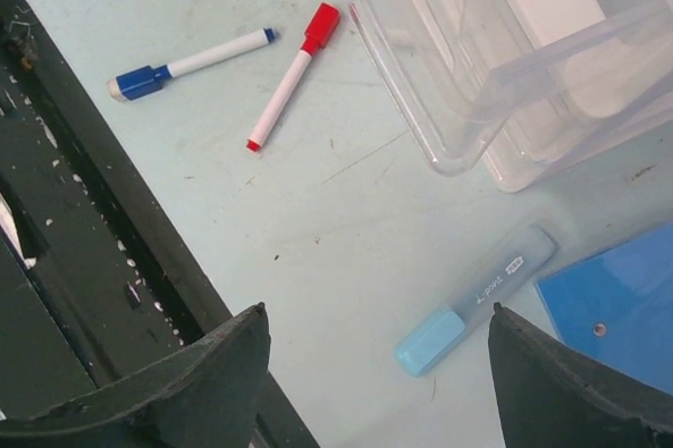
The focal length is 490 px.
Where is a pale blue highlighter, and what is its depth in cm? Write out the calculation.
Pixel: (507, 271)
Opposite edges: (402, 364), (547, 236)
Size in pixels = sqrt((547 - 402)^2 + (364 - 236)^2) = 193 px
True size: about 11.7 cm
Distance from the camera = focal length * true size / size in pixels = 490 * 11.7 / 193 = 29.7 cm
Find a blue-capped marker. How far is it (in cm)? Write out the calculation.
Pixel: (140, 83)
Opposite edges: (110, 93), (273, 34)
Size in pixels = sqrt((273 - 110)^2 + (93 - 34)^2) = 173 px
True size: about 11.1 cm
Distance from the camera = focal length * true size / size in pixels = 490 * 11.1 / 173 = 31.4 cm
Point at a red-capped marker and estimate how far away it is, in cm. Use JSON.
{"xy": [324, 24], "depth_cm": 30.9}
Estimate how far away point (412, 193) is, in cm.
31.2
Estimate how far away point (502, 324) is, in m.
0.131
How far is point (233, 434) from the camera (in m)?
0.112
